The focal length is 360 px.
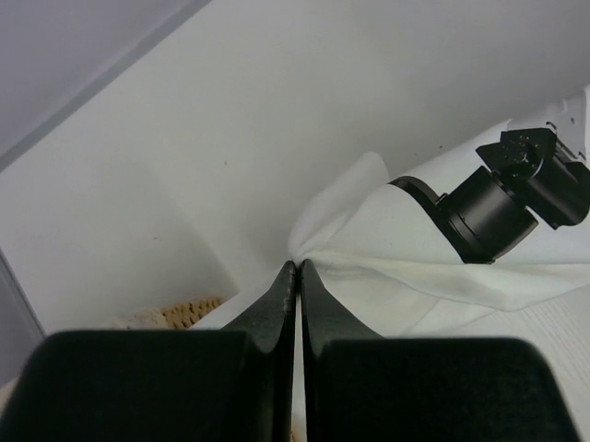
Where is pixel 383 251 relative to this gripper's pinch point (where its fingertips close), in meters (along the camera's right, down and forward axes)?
(0.038, -0.006, 0.008)

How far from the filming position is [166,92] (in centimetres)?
48.2

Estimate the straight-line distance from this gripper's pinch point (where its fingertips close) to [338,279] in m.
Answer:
0.021

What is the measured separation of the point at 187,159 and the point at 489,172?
14.88 inches

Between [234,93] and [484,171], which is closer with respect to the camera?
[484,171]

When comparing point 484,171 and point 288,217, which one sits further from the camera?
point 288,217

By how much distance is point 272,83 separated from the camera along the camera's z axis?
45.8cm

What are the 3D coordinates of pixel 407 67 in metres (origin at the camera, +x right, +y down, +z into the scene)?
(0.128, -0.186, 0.432)

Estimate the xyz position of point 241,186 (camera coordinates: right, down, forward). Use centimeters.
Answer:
(-7.3, -4.5, 44.7)

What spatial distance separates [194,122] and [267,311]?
1.397 ft

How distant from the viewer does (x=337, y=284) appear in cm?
15.7

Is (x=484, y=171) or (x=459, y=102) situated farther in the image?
(x=459, y=102)

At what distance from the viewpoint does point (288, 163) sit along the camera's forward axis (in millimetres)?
441

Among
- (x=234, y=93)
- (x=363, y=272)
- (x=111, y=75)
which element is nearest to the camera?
(x=363, y=272)

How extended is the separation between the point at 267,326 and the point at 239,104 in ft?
1.391

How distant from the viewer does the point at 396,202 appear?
0.527 feet

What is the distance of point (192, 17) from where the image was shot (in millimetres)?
493

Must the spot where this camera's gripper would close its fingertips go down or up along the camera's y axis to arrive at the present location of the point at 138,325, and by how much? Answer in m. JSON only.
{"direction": "down", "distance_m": 0.058}

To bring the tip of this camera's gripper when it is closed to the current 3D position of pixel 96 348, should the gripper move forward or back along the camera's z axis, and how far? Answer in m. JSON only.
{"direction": "back", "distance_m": 0.115}

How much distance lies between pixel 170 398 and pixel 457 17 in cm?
51.8

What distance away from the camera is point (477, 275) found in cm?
16.0

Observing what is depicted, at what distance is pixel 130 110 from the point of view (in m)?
0.487

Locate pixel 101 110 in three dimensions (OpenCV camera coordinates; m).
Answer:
(-0.274, -0.156, 0.496)

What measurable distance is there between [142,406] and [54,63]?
0.574 m

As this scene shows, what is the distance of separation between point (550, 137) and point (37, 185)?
0.585 meters

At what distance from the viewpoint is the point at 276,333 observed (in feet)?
0.254

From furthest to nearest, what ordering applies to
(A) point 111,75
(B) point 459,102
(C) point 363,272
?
(A) point 111,75 → (B) point 459,102 → (C) point 363,272
